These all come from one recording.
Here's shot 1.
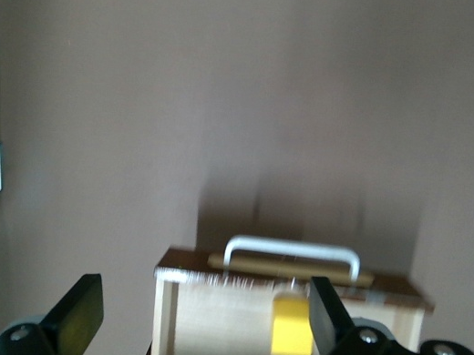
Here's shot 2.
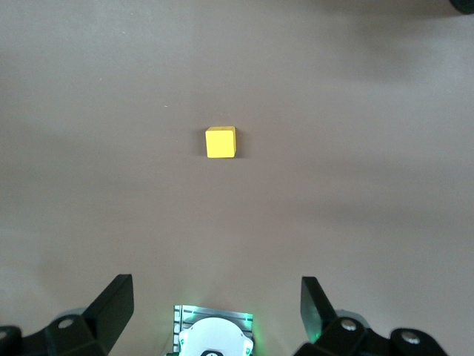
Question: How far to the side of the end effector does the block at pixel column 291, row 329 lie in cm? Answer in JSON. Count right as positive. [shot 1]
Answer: {"right_cm": 8.7}

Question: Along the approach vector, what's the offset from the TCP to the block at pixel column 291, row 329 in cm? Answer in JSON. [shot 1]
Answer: {"value_cm": 25.4}

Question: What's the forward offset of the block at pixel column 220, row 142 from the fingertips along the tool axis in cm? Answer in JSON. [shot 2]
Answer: {"value_cm": 36.4}

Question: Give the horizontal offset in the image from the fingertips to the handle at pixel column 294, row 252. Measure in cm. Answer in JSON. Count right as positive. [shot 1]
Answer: {"right_cm": 9.7}

